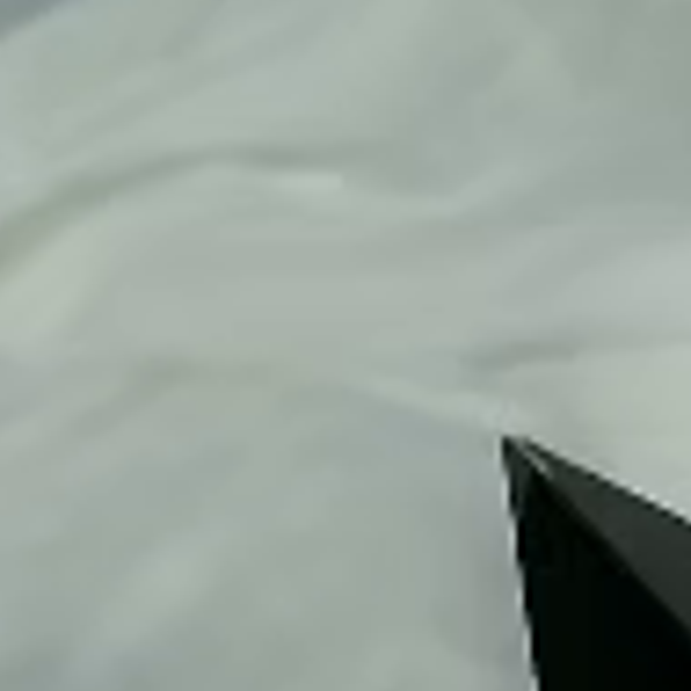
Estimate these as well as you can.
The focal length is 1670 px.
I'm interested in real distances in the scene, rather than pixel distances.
Question: Between the spot at pixel (498,287) and the spot at pixel (243,301), how far is it?
Answer: It comes to 4.9 centimetres.

Question: What's the depth to the spot at pixel (498,287)?
Answer: Its depth is about 32.8 centimetres.

Question: How far back from the lens is the spot at pixel (243,301)?
Answer: Estimated at 33.1 centimetres.

Question: Tell me how far it is between the spot at pixel (410,541) and the spot at pixel (360,90).
Answer: Somewhere around 9.0 centimetres.

Question: Please estimate how far the spot at pixel (170,10) lies from the spot at pixel (178,367).
Answer: Straight line: 7.4 centimetres.

Question: Depth reading at the spot at pixel (410,541)?
Answer: Roughly 31.8 centimetres.

Question: What's the z-distance of the spot at pixel (360,90) from the camera?
Answer: 33.5 centimetres.

Question: In this picture, how far from the camera is the spot at pixel (170,10)?
Answer: The spot at pixel (170,10) sits about 34.0 centimetres away.

